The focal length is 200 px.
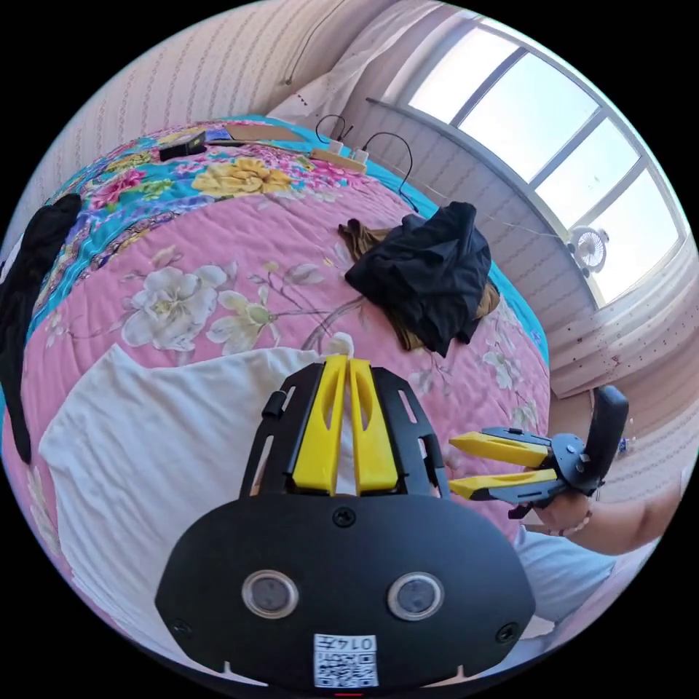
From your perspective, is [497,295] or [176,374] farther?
[497,295]

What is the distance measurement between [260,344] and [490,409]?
39.1cm

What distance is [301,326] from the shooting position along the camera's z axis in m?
0.235

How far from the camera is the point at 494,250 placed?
1082 mm

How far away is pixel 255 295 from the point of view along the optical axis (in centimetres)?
22.3

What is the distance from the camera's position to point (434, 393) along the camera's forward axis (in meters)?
0.288

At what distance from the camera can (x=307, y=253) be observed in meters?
0.285

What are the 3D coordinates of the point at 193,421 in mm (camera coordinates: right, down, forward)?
(-151, 61, 153)

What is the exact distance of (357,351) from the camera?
258 mm

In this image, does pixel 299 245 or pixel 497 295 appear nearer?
pixel 299 245

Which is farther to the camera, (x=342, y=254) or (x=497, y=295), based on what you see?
(x=497, y=295)

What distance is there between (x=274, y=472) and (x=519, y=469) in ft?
1.583

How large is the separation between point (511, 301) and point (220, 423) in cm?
89.1

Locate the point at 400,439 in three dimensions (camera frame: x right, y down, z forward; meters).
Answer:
(0.018, 0.032, 0.073)

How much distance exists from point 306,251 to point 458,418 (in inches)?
13.72

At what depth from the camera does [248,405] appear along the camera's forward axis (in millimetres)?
182

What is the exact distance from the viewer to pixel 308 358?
0.222 m

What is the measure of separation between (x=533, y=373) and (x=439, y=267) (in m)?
0.492

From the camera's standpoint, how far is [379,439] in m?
0.074

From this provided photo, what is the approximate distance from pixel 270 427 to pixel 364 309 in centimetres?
23.7

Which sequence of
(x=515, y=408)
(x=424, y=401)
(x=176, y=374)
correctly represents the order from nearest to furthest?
(x=176, y=374)
(x=424, y=401)
(x=515, y=408)

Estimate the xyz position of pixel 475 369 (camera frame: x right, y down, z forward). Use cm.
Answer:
(23.5, 2.5, 35.0)

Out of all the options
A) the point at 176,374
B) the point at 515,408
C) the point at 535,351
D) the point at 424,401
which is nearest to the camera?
the point at 176,374
